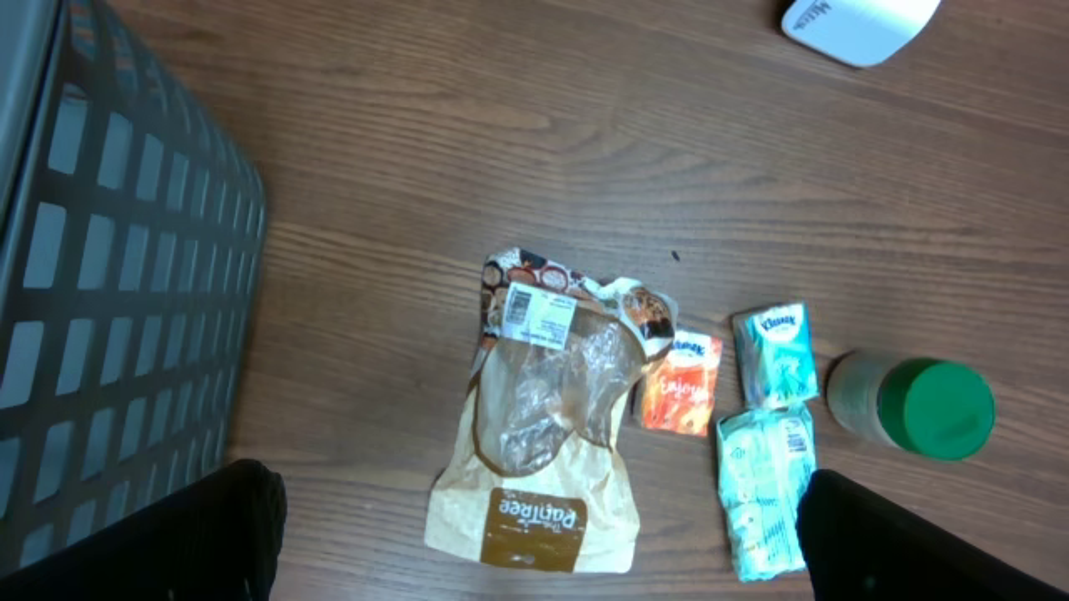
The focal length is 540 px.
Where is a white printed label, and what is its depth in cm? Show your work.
Pixel: (540, 311)
Endpoints: (506, 308), (570, 324)
Size in the image = √((570 - 506)² + (324 - 308)²) = 66 px
True size ≈ 4.7 cm
Distance from the camera = focal length · true size / size in the image = 540 · 4.7 / 66 = 38.5 cm
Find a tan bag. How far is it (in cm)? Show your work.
Pixel: (531, 503)
Endpoints: (522, 566), (590, 278)
Size in the image = √((590 - 522)² + (566 - 278)²) = 296 px
True size ≈ 21.1 cm
Distance from the camera = focal length · true size / size in the image = 540 · 21.1 / 296 = 38.5 cm
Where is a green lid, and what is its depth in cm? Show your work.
Pixel: (937, 399)
Endpoints: (927, 456), (945, 363)
Size in the image = √((945 - 927)² + (456 - 363)²) = 95 px
True size ≈ 6.2 cm
Distance from the camera = focal length · true size / size in the image = 540 · 6.2 / 95 = 35.2 cm
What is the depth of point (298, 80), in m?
0.397
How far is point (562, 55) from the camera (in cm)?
41.7
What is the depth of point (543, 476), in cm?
37.5
